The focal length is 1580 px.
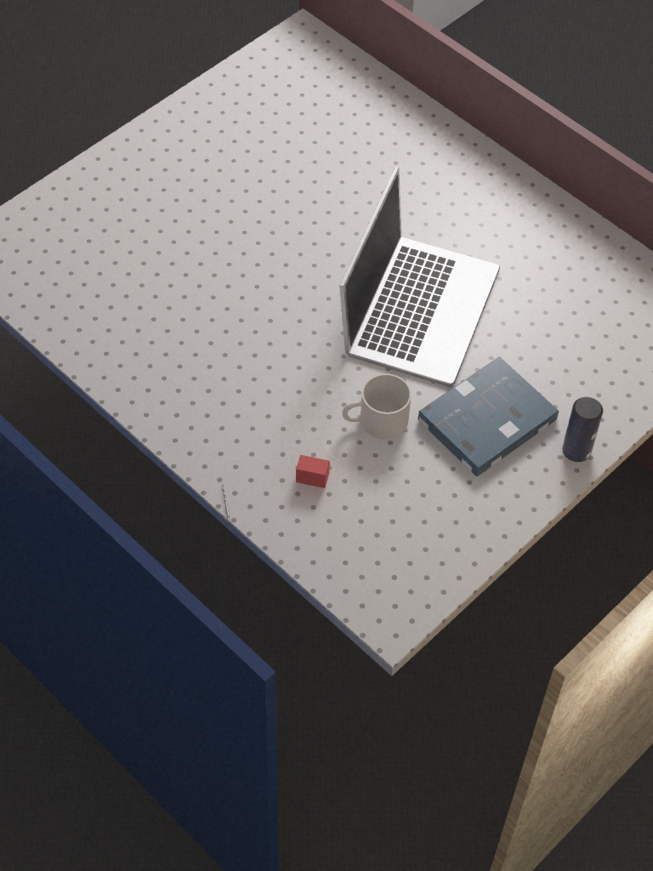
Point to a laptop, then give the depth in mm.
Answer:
[411, 298], 3019 mm

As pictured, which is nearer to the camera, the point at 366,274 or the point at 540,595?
the point at 366,274

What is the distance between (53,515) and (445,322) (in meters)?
0.920

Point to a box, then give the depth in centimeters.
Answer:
(488,416), 284.8 centimeters

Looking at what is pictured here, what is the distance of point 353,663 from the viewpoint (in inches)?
129.91

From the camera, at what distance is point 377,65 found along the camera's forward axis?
3.398 meters

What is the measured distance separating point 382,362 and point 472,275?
279mm

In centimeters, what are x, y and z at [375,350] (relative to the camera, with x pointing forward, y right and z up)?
(294.9, 9.1, 15.9)

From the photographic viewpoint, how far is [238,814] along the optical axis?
8.850ft

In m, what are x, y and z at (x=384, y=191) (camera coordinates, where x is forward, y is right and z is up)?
(2.922, 0.108, 0.450)

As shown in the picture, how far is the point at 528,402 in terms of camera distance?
286.7cm

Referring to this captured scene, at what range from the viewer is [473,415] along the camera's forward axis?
2848 mm

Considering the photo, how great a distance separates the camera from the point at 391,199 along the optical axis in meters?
2.961

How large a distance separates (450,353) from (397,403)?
15.0 cm

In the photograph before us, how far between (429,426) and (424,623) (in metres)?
0.392

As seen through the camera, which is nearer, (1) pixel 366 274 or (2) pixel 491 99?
(1) pixel 366 274

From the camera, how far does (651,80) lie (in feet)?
14.118

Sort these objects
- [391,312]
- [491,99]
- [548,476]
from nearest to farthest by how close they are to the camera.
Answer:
[548,476]
[391,312]
[491,99]

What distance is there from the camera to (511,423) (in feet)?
9.319
